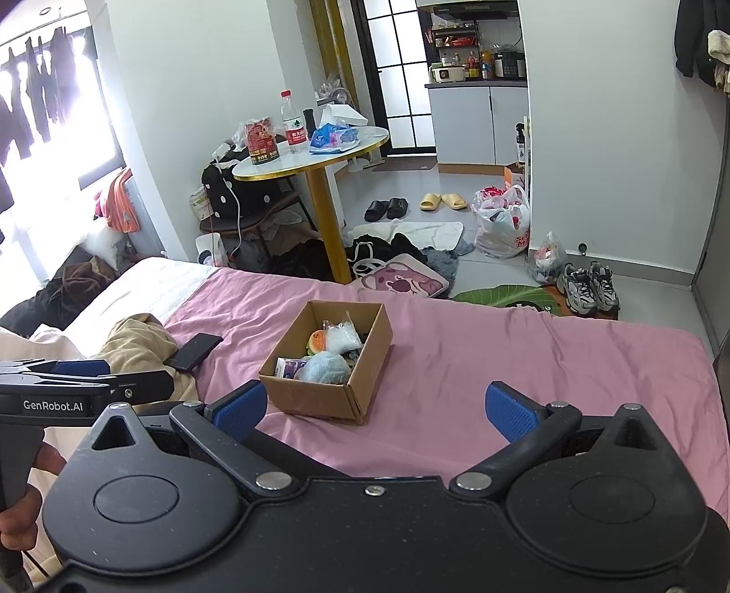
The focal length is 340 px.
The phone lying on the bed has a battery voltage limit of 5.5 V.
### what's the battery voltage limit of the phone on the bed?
The phone's battery voltage limit is 5.5 V.

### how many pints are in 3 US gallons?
There are 24 US pints in 3 US gallons.

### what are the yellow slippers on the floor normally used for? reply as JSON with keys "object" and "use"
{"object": "yellow slippers", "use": "wearing on the feet indoors"}

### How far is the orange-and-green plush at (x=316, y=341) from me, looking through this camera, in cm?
59.5 cm

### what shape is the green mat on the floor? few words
like a leaf

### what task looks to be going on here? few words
handling small items in a carton

